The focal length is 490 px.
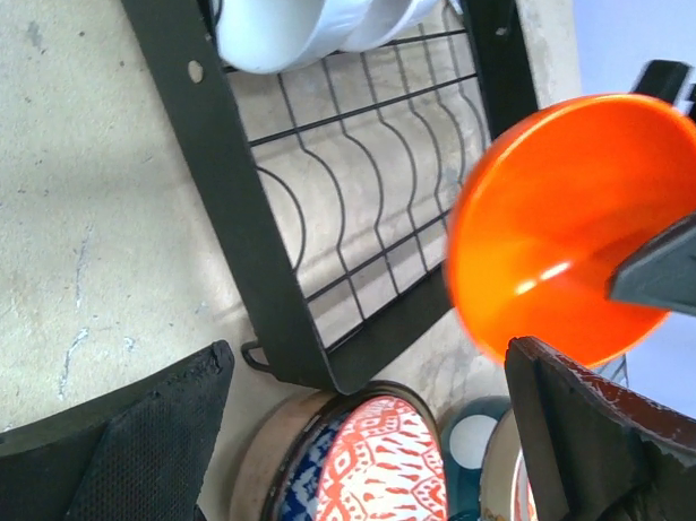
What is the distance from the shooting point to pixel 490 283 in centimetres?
19.6

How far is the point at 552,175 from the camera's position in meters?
0.185

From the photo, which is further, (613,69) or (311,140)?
(613,69)

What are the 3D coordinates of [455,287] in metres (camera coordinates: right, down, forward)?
(0.040, 0.010, 0.178)

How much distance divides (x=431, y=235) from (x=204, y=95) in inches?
9.10

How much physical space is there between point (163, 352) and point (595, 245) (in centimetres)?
20.9

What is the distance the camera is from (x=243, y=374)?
0.907 ft

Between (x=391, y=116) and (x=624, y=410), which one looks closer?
(x=624, y=410)

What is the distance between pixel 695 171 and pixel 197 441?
0.640ft

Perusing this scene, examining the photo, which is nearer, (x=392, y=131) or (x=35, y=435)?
(x=35, y=435)

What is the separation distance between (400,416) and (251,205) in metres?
0.140

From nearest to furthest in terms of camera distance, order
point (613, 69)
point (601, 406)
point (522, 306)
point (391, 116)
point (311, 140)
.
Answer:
point (601, 406) < point (522, 306) < point (311, 140) < point (391, 116) < point (613, 69)

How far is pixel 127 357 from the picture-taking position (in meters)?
0.237

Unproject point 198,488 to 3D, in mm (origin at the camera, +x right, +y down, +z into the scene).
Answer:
(-38, 59, 129)

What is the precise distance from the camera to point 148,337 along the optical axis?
24.3 centimetres

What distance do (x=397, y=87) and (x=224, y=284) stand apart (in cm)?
20.4

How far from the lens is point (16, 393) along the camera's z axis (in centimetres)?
20.9

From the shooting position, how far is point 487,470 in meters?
0.329

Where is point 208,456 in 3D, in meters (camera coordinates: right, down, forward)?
(-0.037, 0.053, 0.136)

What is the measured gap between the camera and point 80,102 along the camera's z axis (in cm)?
22.7

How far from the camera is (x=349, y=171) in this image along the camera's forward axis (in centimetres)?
33.4

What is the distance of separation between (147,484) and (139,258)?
157mm

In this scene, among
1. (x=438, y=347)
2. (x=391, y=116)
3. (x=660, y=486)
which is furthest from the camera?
(x=438, y=347)
